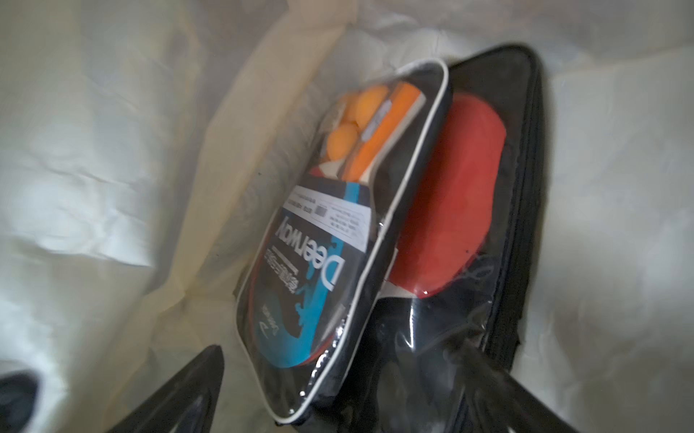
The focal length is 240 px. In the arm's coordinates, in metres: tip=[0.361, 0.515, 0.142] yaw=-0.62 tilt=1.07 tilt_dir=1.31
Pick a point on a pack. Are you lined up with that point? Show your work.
Pack: at (329, 240)
Spot straight below the gripper: (408, 358)
Offset right in the picture ≈ -0.039 m
Offset up in the picture ≈ 0.072 m
Picture right, in the arm's axes = (cos(yaw), sin(yaw)) = (cos(-0.62), sin(-0.62)) = (0.814, -0.581)
Picture up, in the arm's axes = (-sin(yaw), cos(yaw)) = (0.581, 0.814)
Move = offset right × picture right + offset up × picture up = -0.039 × (0.814, -0.581) + 0.072 × (0.581, 0.814) = (0.010, 0.081) m
Goal = tip + move = (0.361, 0.515) + (0.010, 0.081) = (0.371, 0.596) m
Length of the move = √(0.010² + 0.081²) = 0.082 m
Lined up (within 0.02 m)? 0.082 ≥ 0.02, so no
